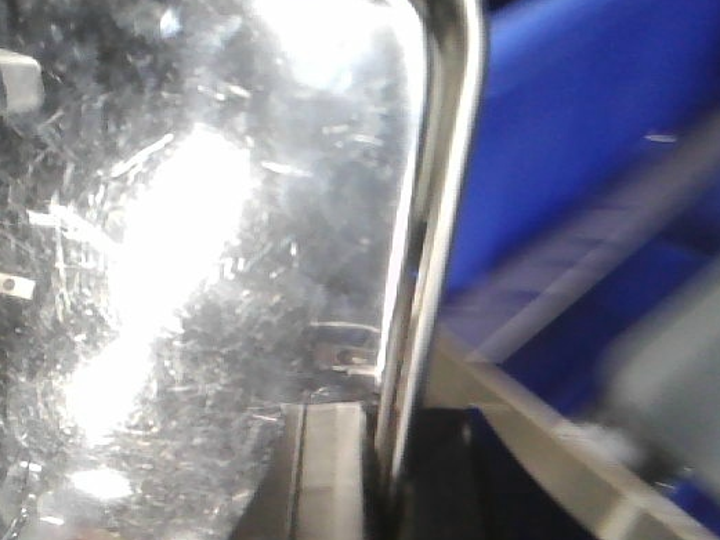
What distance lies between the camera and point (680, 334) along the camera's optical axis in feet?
1.21

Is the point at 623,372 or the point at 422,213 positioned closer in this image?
the point at 422,213

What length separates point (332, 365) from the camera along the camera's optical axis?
145mm

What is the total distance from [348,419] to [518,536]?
33 millimetres

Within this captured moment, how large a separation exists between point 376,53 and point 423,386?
66mm

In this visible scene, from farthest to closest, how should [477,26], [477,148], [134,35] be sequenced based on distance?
[477,148], [134,35], [477,26]

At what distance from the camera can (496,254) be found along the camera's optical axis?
407 mm

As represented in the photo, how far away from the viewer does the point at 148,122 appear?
146 millimetres

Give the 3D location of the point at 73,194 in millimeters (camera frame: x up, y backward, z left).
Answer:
(16, -150, 62)

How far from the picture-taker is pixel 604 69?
14.31 inches

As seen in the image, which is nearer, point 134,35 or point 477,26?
point 477,26

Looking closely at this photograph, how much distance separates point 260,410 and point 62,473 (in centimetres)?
5.0

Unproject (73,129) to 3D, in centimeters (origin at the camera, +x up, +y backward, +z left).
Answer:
(3.0, -14.8, 6.1)

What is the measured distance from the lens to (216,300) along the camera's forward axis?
15.0 centimetres

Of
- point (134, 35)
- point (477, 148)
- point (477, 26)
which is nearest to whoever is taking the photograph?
point (477, 26)

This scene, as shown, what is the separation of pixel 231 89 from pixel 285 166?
1.9cm

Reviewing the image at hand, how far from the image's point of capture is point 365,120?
0.449ft

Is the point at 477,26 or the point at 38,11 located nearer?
the point at 477,26

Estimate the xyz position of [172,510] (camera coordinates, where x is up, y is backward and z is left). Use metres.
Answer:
(-0.054, -0.156, 0.042)

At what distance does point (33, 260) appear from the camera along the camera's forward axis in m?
0.15

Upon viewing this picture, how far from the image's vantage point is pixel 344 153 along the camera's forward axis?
0.14 metres
